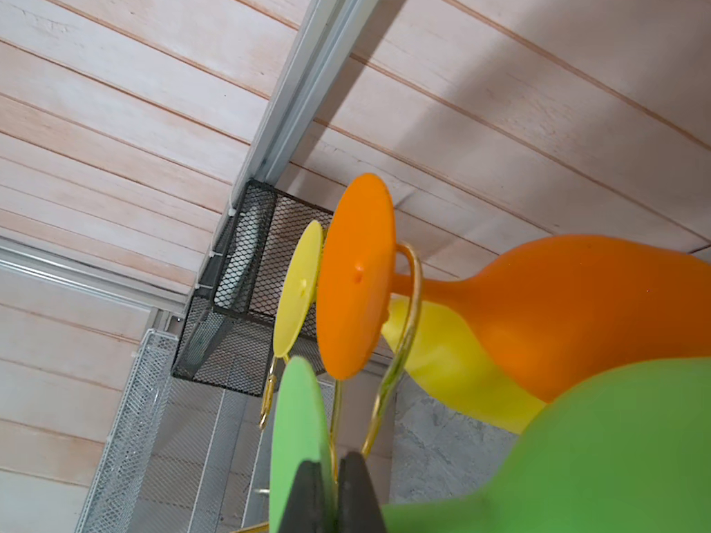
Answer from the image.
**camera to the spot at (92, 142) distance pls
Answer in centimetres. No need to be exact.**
46 cm

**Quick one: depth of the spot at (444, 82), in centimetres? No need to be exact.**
34 cm

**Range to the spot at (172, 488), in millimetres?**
697 mm

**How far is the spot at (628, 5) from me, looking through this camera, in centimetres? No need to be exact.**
27 cm

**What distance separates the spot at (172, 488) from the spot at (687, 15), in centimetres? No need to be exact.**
77 cm

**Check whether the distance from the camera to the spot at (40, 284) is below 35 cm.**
no

